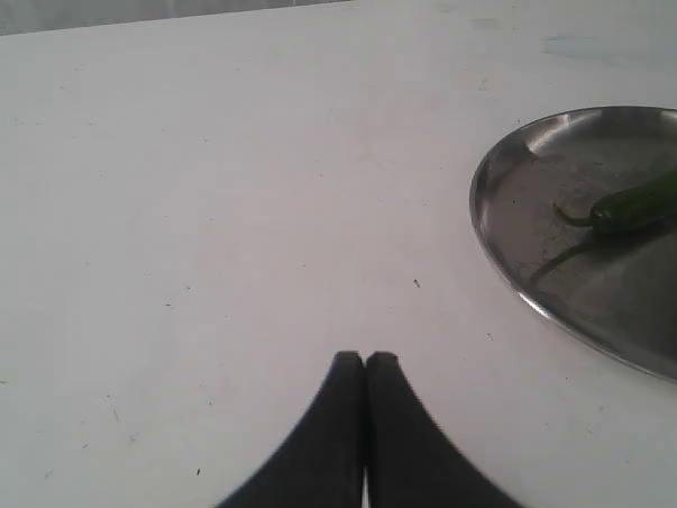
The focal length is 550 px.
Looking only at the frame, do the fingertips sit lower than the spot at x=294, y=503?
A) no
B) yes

A

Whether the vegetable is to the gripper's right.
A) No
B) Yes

B

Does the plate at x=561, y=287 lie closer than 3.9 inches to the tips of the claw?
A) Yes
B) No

B

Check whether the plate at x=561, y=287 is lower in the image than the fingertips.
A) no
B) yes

A

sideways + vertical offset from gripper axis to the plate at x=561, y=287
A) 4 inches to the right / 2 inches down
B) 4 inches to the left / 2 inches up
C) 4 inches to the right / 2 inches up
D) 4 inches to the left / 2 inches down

A

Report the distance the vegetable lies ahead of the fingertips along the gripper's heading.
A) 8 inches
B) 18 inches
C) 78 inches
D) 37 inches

A

